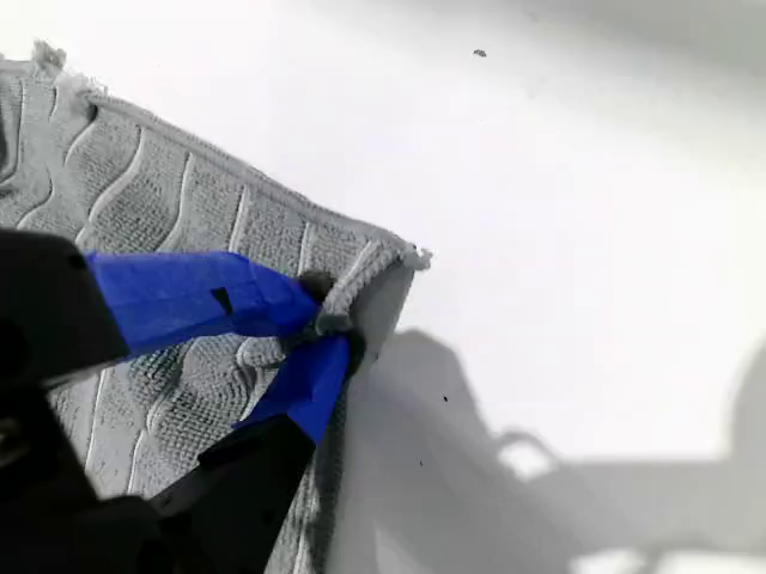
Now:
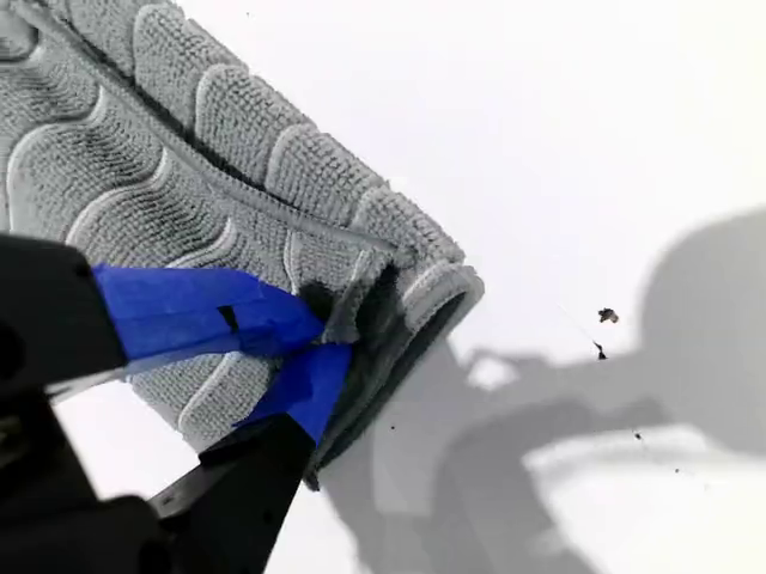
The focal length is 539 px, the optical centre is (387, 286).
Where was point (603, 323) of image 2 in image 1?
out of view
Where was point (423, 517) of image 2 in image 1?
out of view
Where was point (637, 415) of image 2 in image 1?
out of view
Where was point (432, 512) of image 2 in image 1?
out of view
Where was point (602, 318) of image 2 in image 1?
out of view
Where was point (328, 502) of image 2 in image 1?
out of view
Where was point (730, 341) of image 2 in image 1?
out of view
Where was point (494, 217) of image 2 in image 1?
out of view
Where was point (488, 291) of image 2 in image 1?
out of view
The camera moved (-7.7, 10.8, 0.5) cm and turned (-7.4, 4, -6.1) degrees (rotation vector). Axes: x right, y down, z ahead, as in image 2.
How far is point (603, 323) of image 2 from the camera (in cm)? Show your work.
In image 1: out of view, so can't triangulate
Depth by eye ≈ 12.2 cm
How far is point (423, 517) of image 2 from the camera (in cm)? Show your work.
In image 1: out of view, so can't triangulate
Depth by eye ≈ 15.8 cm
